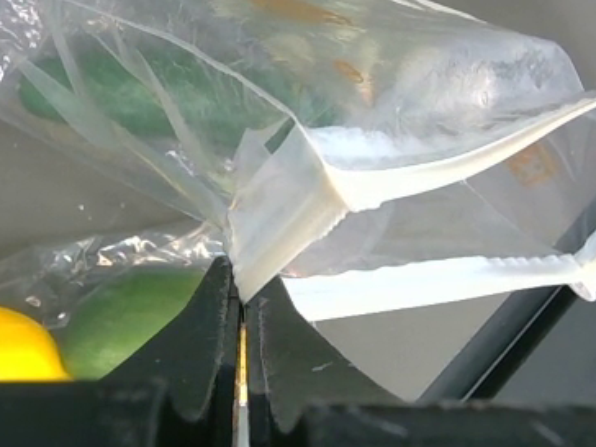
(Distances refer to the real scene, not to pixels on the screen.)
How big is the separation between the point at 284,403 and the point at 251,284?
0.053 meters

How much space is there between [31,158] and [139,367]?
0.255m

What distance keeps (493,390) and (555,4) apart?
0.879 ft

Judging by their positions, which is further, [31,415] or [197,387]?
[197,387]

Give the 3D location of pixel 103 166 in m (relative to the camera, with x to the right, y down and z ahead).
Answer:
(-0.101, -0.030, 0.323)

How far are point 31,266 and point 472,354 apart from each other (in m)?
0.289

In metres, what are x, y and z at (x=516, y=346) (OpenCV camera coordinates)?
(0.149, 0.084, 0.457)

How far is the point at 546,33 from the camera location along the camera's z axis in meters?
0.448

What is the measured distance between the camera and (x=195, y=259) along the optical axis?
33.9 centimetres

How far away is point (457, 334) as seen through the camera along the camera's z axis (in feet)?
1.407

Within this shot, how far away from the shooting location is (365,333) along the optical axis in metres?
0.398

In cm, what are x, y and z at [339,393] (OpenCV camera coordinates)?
(0.5, 2.0, 7.9)

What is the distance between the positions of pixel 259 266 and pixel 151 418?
5.7cm

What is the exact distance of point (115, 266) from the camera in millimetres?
320

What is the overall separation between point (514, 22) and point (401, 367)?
24.1 cm

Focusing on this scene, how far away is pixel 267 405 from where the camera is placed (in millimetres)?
72

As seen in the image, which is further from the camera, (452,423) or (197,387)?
(197,387)

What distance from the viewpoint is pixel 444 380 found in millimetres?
432

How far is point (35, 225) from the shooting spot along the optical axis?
310 mm

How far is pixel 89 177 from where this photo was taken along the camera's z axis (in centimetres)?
32.1
